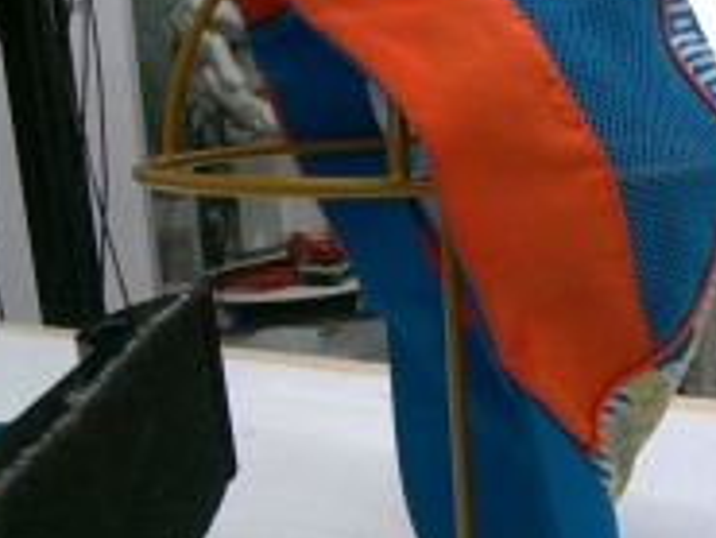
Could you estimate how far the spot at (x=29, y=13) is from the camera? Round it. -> 55 inches
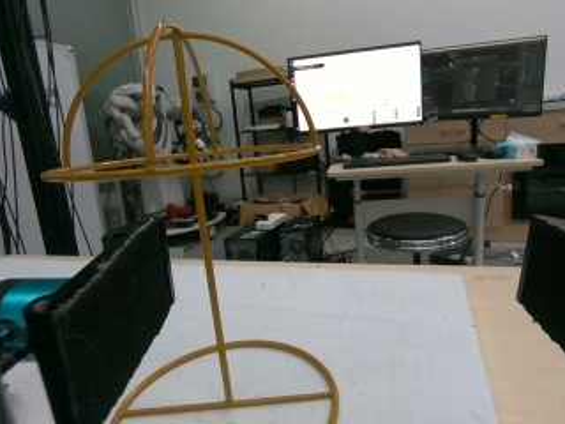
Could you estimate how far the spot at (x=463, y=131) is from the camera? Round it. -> 90 inches
